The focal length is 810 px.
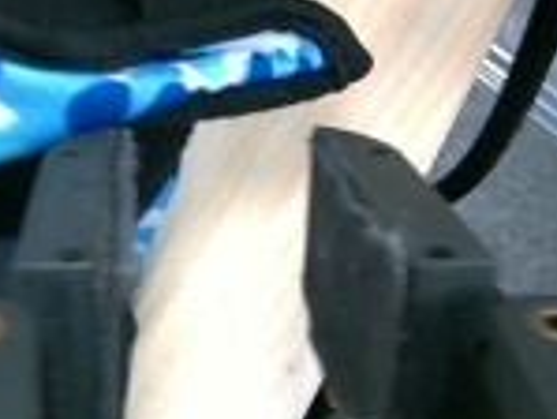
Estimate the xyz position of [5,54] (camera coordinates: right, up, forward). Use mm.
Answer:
(-39, 22, 112)

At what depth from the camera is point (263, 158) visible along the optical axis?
0.532 ft

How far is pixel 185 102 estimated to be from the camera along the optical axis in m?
0.121

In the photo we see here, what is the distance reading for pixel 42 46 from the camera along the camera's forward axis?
4.46 inches

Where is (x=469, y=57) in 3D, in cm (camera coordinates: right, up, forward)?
(4.6, 3.8, 20.7)

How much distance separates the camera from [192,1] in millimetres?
130

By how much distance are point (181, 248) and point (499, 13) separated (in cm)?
12.3

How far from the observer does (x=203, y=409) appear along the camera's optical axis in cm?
13.3

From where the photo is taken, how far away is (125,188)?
0.088 meters

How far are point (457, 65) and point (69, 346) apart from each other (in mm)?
154

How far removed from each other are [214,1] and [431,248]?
0.068m

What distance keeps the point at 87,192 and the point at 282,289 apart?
74 mm

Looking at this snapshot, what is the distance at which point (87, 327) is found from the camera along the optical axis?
0.070 m

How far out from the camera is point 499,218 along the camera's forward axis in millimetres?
1079

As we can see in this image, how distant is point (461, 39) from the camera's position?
20.9cm

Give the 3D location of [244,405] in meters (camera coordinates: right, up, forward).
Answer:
(-0.006, -0.032, 0.137)

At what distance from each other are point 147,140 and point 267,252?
44 mm
